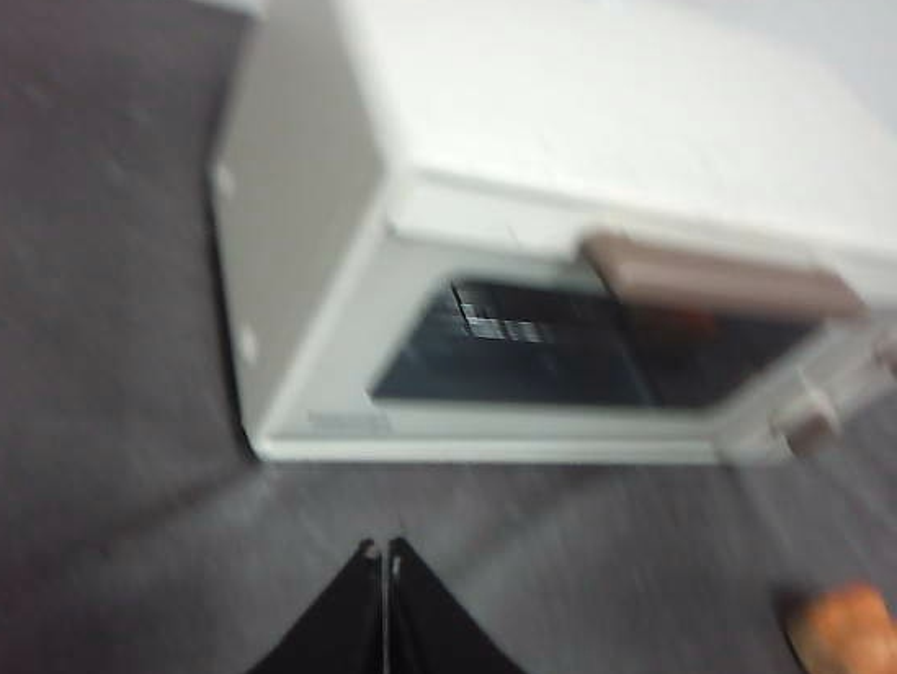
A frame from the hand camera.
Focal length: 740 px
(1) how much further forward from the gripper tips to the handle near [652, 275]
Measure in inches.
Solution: 5.7
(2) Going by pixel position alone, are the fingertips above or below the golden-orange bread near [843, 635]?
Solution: above
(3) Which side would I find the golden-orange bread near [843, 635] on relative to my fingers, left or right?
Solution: right
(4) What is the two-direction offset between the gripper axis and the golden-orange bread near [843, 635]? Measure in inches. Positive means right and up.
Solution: [10.0, -8.1]
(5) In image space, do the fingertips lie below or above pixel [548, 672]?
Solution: above
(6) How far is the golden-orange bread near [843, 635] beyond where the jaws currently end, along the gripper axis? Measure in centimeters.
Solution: 23.5
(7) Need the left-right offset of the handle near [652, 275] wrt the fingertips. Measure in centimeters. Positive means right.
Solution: 8.9
